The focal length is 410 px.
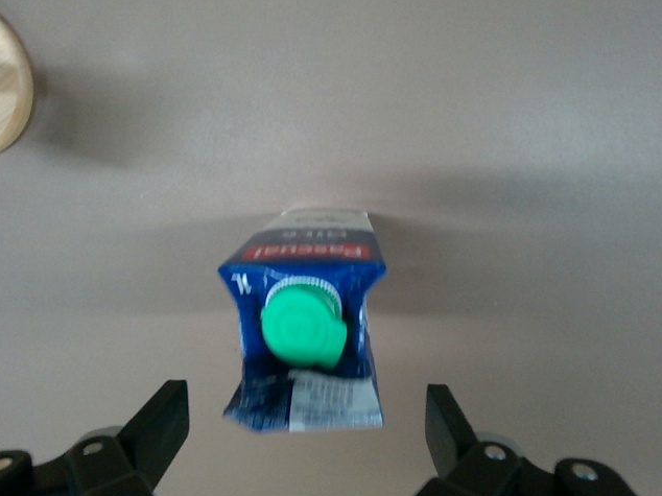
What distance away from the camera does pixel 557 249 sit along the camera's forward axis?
352 millimetres

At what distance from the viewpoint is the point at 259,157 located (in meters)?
0.342

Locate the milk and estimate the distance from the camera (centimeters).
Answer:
[303, 331], 15.6 centimeters

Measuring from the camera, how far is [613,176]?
33.9 cm

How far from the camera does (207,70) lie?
329mm

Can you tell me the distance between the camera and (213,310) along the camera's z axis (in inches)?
14.55

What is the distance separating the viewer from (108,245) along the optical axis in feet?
1.180

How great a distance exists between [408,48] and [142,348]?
353 millimetres

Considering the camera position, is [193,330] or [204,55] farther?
[193,330]

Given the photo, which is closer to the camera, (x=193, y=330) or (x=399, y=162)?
(x=399, y=162)

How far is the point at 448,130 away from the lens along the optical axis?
335mm

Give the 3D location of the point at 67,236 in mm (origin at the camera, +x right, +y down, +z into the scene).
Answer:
(-235, -10, 359)

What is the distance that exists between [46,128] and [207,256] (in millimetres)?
170

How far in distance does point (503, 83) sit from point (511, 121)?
0.031 m

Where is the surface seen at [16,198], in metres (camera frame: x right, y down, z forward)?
(-0.275, -0.043, 0.353)

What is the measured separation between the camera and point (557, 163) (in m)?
0.338

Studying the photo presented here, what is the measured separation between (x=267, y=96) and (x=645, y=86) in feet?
1.005

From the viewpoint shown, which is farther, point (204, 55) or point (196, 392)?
point (196, 392)
